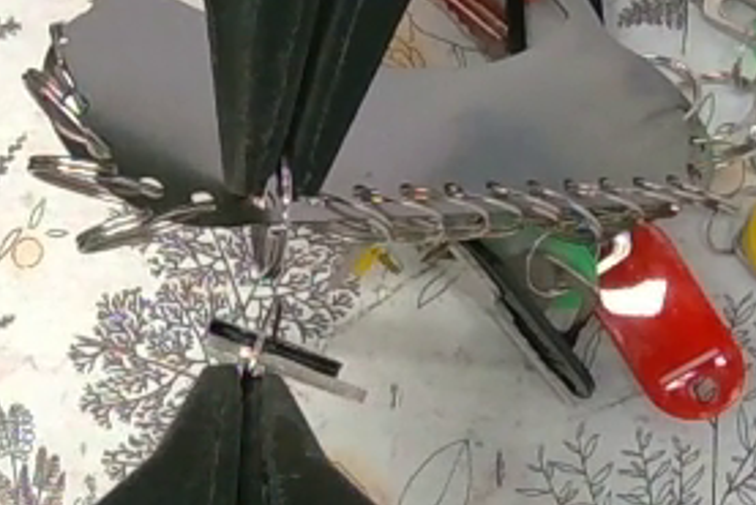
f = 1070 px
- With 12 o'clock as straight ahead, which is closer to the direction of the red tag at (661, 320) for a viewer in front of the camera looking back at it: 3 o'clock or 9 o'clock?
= 9 o'clock
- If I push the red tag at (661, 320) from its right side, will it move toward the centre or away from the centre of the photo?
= toward the centre
